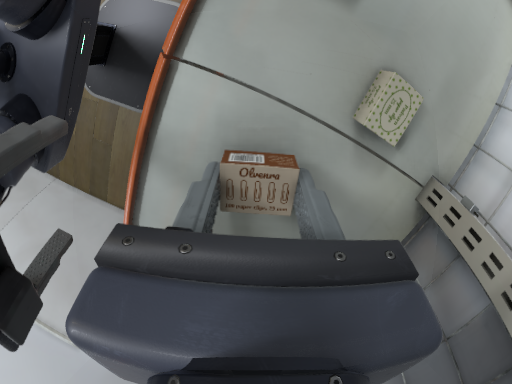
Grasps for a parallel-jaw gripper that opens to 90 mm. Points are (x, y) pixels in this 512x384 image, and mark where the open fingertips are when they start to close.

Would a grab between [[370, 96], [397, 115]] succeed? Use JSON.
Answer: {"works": false, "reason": "too_narrow"}

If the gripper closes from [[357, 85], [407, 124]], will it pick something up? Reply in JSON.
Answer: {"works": true}

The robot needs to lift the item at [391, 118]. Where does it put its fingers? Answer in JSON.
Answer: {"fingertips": [[353, 132], [412, 82]]}

